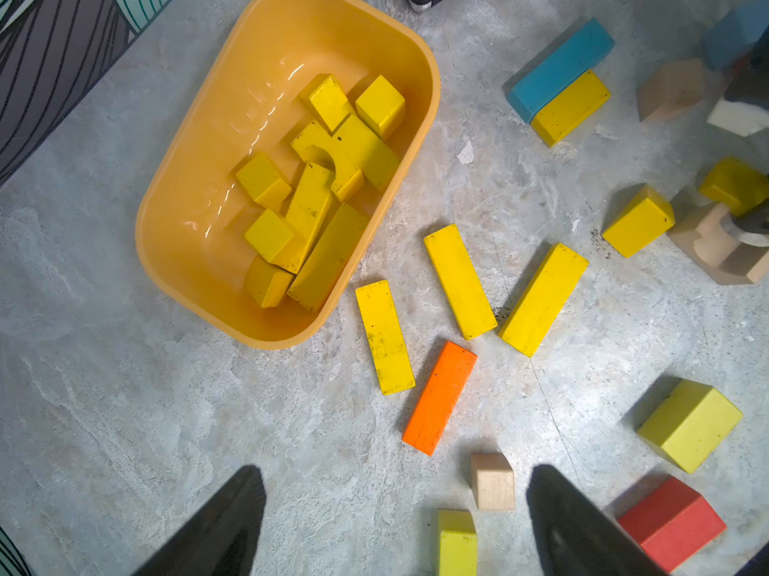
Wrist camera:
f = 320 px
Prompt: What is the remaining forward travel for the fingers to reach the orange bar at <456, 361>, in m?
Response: Approx. 0.157 m.

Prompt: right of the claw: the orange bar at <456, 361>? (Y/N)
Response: Y.

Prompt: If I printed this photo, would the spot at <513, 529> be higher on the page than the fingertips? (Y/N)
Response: N.

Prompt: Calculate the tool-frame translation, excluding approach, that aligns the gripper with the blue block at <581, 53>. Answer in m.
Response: Right: 0.159 m, then up: 0.134 m.

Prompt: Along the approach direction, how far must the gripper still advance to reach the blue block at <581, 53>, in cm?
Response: Approx. 26.9 cm.

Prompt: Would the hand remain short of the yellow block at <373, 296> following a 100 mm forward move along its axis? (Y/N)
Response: Y.

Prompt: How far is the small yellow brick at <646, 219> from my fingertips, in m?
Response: Approx. 0.280 m.

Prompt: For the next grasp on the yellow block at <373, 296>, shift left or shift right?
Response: Left.

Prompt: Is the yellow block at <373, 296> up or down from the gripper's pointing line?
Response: Down.

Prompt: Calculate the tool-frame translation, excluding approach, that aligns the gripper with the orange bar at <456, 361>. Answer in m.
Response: Right: 0.052 m, then down: 0.084 m.

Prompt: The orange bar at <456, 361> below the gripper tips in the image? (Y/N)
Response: N.

